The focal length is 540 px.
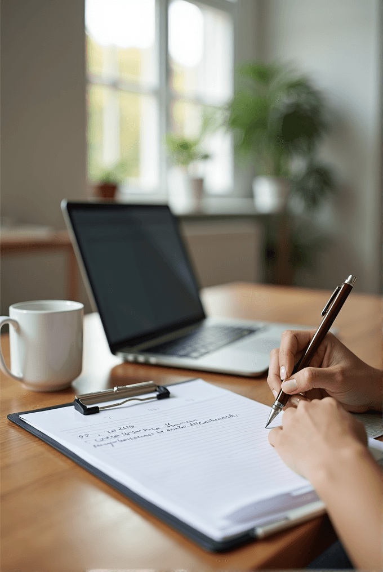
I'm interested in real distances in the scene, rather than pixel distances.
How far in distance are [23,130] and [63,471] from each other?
232 cm

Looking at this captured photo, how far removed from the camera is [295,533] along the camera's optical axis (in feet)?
1.28

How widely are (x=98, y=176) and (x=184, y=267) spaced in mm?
2093

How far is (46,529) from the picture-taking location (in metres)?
0.38

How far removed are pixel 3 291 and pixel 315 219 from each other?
8.19 ft

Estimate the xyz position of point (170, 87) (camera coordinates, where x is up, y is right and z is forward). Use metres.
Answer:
(1.30, -0.14, 3.52)

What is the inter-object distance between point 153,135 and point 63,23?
991 millimetres

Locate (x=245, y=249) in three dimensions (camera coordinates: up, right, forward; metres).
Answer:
(0.25, 0.37, 3.70)

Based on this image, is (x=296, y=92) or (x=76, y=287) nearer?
(x=76, y=287)

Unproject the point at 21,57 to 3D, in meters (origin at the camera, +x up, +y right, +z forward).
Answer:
(1.05, -0.78, 2.46)

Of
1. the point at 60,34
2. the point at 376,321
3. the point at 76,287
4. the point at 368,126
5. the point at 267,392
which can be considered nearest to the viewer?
the point at 267,392

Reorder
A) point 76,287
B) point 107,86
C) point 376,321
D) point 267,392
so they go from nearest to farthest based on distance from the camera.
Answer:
point 267,392, point 376,321, point 76,287, point 107,86

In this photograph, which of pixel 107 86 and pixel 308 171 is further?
pixel 308 171

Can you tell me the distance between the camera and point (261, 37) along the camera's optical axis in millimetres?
4238

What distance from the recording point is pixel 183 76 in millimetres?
3650

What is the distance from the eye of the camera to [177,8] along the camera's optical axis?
3488 mm

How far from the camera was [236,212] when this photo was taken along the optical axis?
378 cm

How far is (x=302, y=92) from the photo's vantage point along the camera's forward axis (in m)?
3.68

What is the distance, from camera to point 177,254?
1070 millimetres

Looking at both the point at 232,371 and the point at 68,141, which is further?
the point at 68,141

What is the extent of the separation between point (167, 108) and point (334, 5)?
4.91ft

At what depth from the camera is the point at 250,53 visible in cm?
419

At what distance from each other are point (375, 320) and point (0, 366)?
806 millimetres
